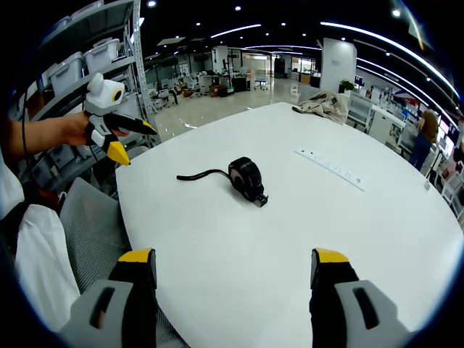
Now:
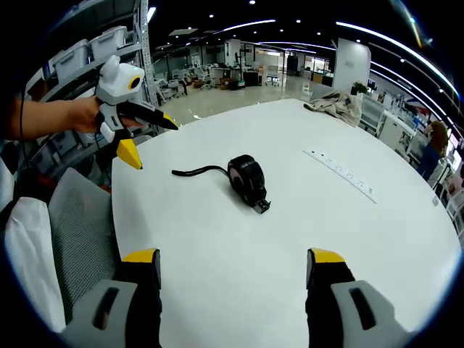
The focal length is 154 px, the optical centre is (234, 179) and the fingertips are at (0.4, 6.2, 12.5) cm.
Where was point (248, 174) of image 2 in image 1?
[247, 173]
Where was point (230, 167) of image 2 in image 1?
[230, 168]
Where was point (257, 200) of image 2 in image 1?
[256, 195]
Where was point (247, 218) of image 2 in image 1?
[248, 215]
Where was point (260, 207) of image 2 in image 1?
[259, 201]
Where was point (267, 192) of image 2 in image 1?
[264, 188]
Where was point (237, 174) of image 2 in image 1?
[237, 174]
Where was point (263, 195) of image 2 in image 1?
[261, 190]
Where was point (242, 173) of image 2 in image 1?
[242, 173]
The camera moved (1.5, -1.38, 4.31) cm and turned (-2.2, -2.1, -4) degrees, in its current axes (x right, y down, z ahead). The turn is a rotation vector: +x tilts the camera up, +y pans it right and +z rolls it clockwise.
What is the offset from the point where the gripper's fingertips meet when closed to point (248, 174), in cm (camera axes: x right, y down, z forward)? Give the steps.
In image 1: (247, 173)
Lens distortion: small
With the camera's turn undone = (247, 173) rotated by (2.2, 2.1, 4) degrees = (253, 168)
Disparity in y = 168 - 174 = -6 px, too small to triangulate
Depth by eye ≈ 27.7 cm
Right of the camera = (x - centre x) × depth / focal length = (248 - 234) × 27.7 / 154 = 2.5 cm
Down from the camera = (y - centre y) × depth / focal length = (174 - 179) × 27.7 / 154 = -0.9 cm
From the fingertips = (right, down, depth) - fingertips = (2.5, -0.9, 27.7) - (0.4, 6.2, 12.5) = (2.1, -7.1, 15.2) cm
Between the fingers? no
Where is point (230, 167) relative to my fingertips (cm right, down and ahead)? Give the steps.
In image 1: (230, 168)
Lens distortion: small
With the camera's turn undone = (230, 168) rotated by (2.2, 2.1, 4) degrees = (237, 162)
Disparity in x = 237 - 230 = 7 px, too small to triangulate
Depth by eye ≈ 31.1 cm
Right of the camera = (x - centre x) × depth / focal length = (230 - 234) × 31.1 / 154 = -0.8 cm
Down from the camera = (y - centre y) × depth / focal length = (167 - 179) × 31.1 / 154 = -2.4 cm
From the fingertips = (right, down, depth) - fingertips = (-0.8, -2.4, 31.1) - (0.4, 6.2, 12.5) = (-1.2, -8.6, 18.6) cm
Between the fingers? no
